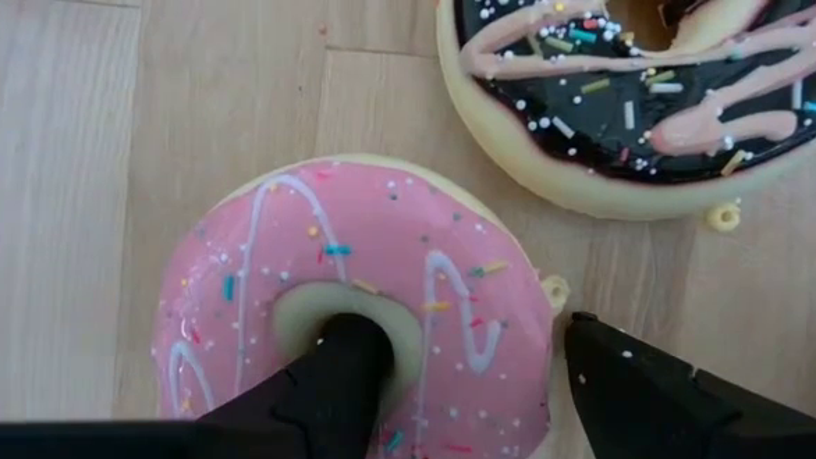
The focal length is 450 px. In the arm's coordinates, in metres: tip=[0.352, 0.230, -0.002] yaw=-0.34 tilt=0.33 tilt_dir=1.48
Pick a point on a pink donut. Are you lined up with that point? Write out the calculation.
Pink donut: at (359, 306)
Spot straight below the gripper: (473, 329)
Gap right in the picture ≈ -0.021 m
Gap up in the picture ≈ 0.011 m
Picture right, in the arm's axes = (cos(yaw), sin(yaw)) = (cos(-0.34), sin(-0.34)) = (0.943, -0.333)
Picture up, in the arm's axes = (-sin(yaw), cos(yaw)) = (0.333, 0.943)
Move = gap right * picture right + gap up * picture up = -0.021 * (0.943, -0.333) + 0.011 * (0.333, 0.943) = (-0.016, 0.017) m
New position = tip + move = (0.352, 0.230) + (-0.016, 0.017) = (0.336, 0.247) m
Length of the move = sqrt((-0.016)^2 + 0.017^2) = 0.023 m
Lined up (within 0.02 m)? 0.023 >= 0.02, so no
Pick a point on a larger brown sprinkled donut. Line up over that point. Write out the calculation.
Larger brown sprinkled donut: at (650, 98)
Spot straight below the gripper: (473, 329)
Gap right in the picture ≈ 0.027 m
Gap up in the picture ≈ 0.046 m
Picture right, in the arm's axes = (cos(yaw), sin(yaw)) = (cos(-0.34), sin(-0.34)) = (0.943, -0.333)
Picture up, in the arm's axes = (-sin(yaw), cos(yaw)) = (0.333, 0.943)
Move = gap right * picture right + gap up * picture up = 0.027 * (0.943, -0.333) + 0.046 * (0.333, 0.943) = (0.041, 0.034) m
New position = tip + move = (0.352, 0.230) + (0.041, 0.034) = (0.393, 0.264) m
Length of the move = sqrt(0.041^2 + 0.034^2) = 0.053 m
Lined up before moving (within 0.02 m)? 0.053 >= 0.02, so no
